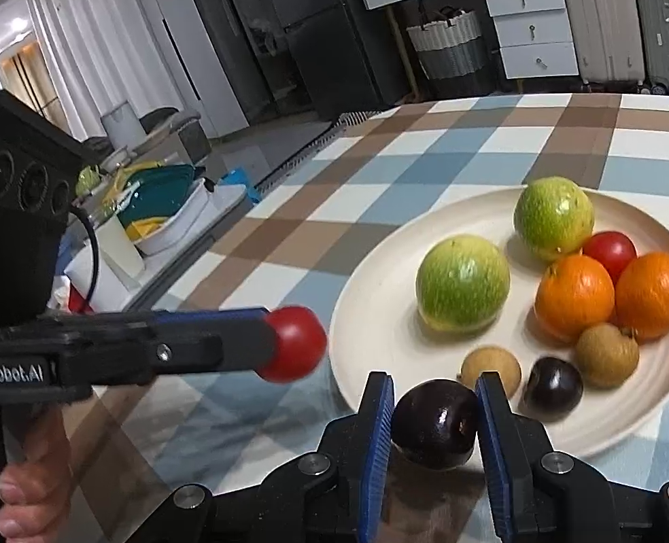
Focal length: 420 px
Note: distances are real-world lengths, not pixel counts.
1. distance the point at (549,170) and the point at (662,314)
About 8.3 in.
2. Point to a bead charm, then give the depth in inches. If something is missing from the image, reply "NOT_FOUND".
NOT_FOUND
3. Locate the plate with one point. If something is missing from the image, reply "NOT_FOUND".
(372,303)
